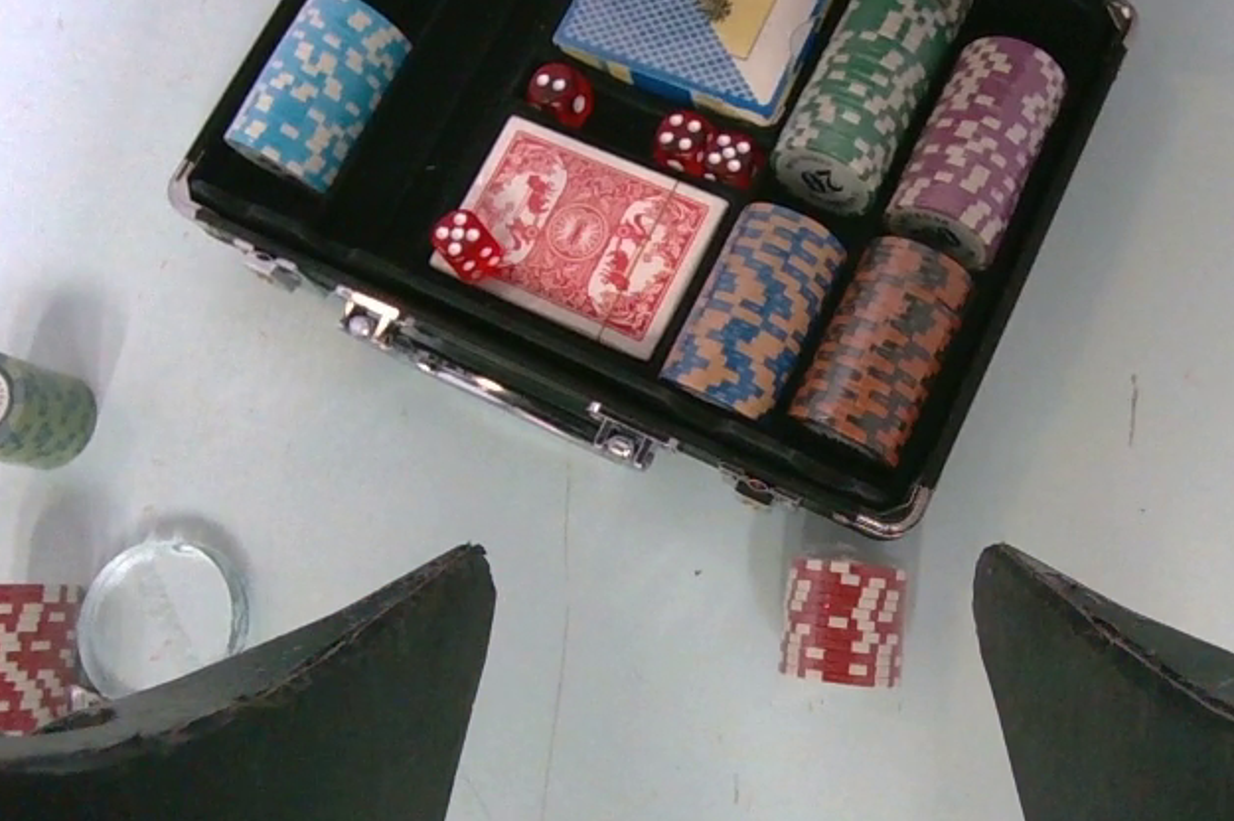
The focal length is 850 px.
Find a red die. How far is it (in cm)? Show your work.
Pixel: (559, 87)
Edges: (534, 73), (592, 111)
Span in the image = sqrt((592 - 534)^2 + (111 - 73)^2) = 69 px
Physical span: about 2.5 cm
Depth = focal length * physical span / span in the image = 850 * 2.5 / 69 = 30.8 cm
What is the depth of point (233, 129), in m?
0.302
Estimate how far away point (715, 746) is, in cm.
29.7
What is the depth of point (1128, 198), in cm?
31.6
